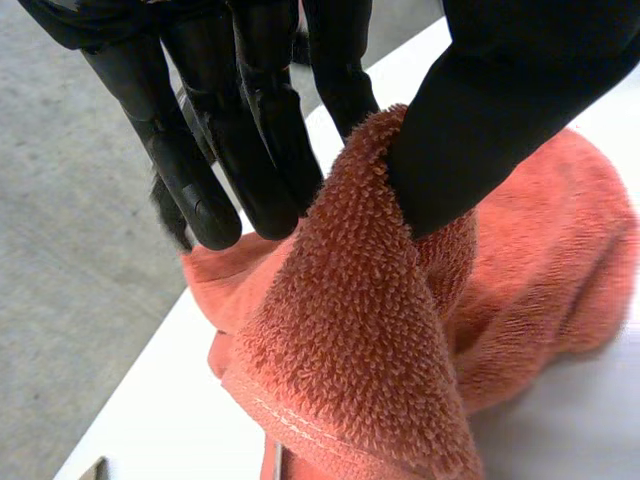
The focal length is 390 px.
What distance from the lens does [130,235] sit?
75.7 centimetres

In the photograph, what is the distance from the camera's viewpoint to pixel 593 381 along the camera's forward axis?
0.627 ft

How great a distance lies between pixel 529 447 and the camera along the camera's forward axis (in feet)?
0.618

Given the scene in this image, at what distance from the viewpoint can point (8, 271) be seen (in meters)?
0.638

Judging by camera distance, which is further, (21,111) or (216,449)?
(21,111)

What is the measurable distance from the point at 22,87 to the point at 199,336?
0.551m

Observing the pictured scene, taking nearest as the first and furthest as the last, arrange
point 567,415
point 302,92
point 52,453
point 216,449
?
point 567,415, point 216,449, point 52,453, point 302,92

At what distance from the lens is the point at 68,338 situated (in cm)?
67.6

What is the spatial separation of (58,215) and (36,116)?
0.180 m

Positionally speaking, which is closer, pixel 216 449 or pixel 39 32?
pixel 216 449

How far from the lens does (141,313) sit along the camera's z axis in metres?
0.750

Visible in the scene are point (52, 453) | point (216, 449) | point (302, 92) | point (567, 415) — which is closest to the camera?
point (567, 415)

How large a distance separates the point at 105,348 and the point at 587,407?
744 mm

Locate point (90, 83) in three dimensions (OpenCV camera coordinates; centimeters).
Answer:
(-44.3, -30.8, 74.8)

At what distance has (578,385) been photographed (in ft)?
0.635

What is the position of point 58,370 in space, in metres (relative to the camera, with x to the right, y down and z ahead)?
(-0.446, 0.216, 0.661)

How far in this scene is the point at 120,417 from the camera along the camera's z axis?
58.5 cm

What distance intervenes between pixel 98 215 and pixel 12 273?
0.536 feet

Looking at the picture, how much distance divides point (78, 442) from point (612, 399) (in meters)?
0.779

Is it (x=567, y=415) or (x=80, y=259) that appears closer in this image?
(x=567, y=415)

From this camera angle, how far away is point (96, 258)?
717mm

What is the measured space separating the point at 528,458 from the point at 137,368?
2.180 feet

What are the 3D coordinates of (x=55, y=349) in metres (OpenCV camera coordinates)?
(-0.453, 0.181, 0.663)
